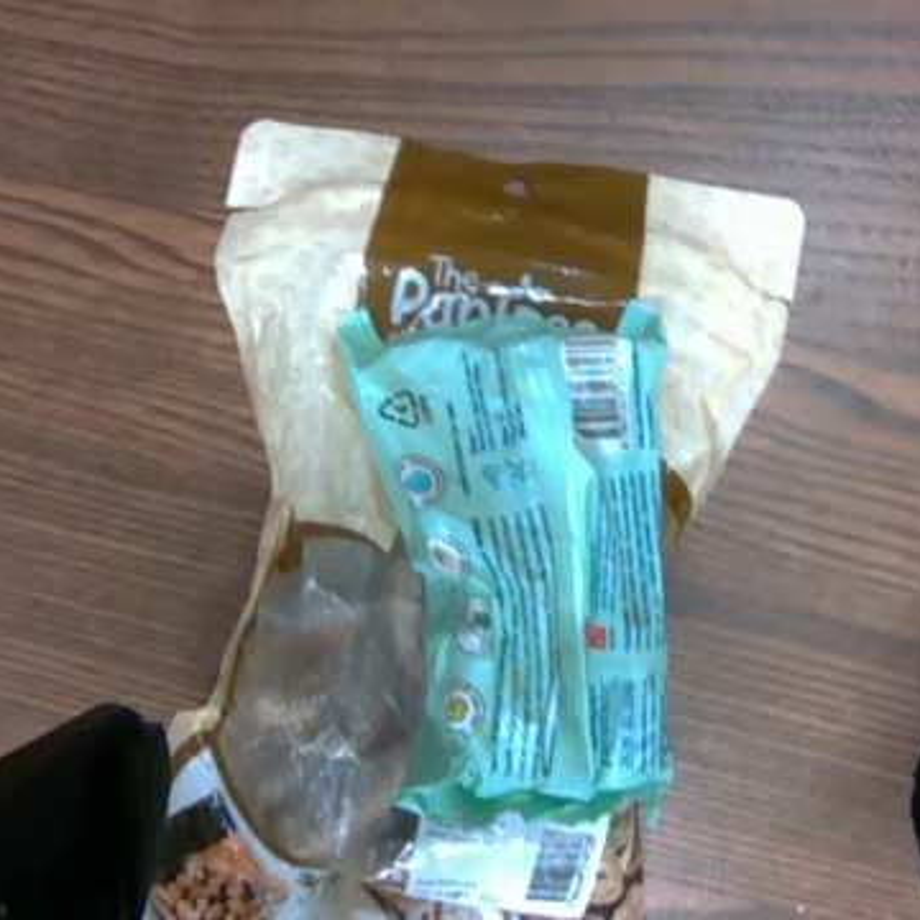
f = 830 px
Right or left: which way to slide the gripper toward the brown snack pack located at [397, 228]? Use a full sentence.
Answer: From the hand's current position, the brown snack pack located at [397, 228] is to the left.
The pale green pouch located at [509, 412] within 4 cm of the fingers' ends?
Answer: no
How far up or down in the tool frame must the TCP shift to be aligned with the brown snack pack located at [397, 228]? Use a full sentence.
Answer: In gripper coordinates, the vertical correction needed to align with the brown snack pack located at [397, 228] is 3.3 cm up.
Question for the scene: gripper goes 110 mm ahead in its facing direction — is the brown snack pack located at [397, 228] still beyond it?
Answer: yes
